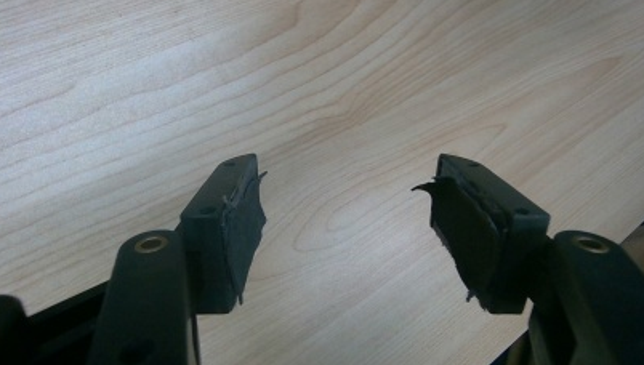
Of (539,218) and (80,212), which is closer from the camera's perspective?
(539,218)

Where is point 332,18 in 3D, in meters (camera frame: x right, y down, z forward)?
(0.007, -0.105, 0.222)

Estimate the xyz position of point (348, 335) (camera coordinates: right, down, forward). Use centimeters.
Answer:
(1.5, 8.8, 19.9)

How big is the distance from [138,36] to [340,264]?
16.9 cm

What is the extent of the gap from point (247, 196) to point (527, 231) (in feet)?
0.22

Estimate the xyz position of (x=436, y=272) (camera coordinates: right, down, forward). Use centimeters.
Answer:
(7.3, 5.7, 22.0)

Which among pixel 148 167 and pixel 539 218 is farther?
pixel 148 167

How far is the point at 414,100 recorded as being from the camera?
23.1 cm

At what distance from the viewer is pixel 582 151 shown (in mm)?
269

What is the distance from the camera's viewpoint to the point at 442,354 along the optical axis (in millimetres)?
214

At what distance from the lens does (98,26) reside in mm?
183

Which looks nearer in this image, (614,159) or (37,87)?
(37,87)

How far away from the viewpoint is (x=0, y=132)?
16.5cm

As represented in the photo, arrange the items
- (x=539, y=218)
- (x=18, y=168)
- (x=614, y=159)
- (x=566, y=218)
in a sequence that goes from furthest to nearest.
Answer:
(x=614, y=159) → (x=566, y=218) → (x=18, y=168) → (x=539, y=218)

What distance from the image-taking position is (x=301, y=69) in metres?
0.21

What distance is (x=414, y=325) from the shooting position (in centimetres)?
21.1

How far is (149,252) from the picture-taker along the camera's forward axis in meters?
0.07

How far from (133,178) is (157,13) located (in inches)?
3.66

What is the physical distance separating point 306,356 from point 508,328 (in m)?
0.14

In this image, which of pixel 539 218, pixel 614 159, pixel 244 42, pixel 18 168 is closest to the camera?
pixel 539 218

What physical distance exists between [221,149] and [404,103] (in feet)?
0.40

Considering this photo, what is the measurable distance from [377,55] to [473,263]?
0.576ft

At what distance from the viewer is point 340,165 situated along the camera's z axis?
0.21m
